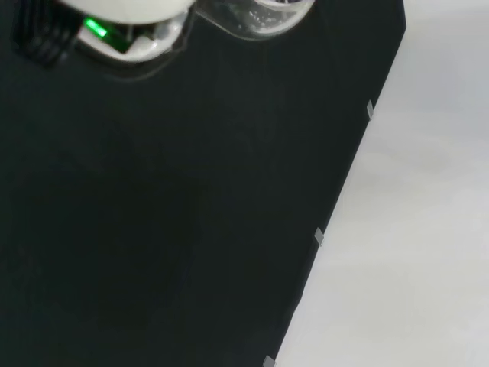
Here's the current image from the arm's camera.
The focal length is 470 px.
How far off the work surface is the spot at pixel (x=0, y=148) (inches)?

0.0 inches

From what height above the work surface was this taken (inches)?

12.6 inches

